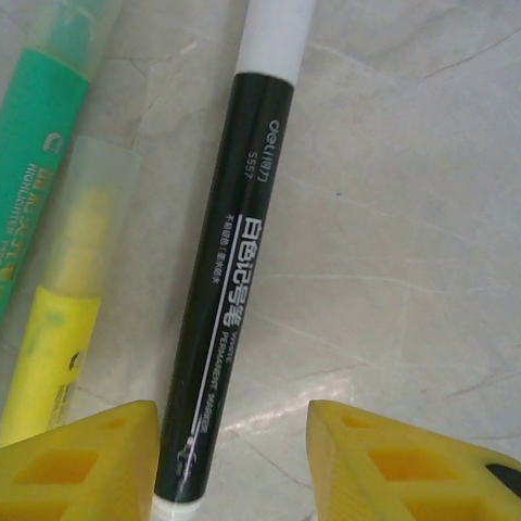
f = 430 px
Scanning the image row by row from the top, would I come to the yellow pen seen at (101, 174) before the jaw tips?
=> Yes
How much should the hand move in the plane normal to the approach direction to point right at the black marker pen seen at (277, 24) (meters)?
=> Right: 0.010 meters, up: 0.079 meters
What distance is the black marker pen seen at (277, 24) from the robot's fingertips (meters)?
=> 0.090 meters
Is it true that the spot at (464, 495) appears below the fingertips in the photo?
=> Yes
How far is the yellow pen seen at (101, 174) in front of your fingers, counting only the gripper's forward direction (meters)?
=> 0.036 meters
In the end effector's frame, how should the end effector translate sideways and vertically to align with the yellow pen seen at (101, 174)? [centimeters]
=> Left: 3.2 centimeters, up: 4.6 centimeters
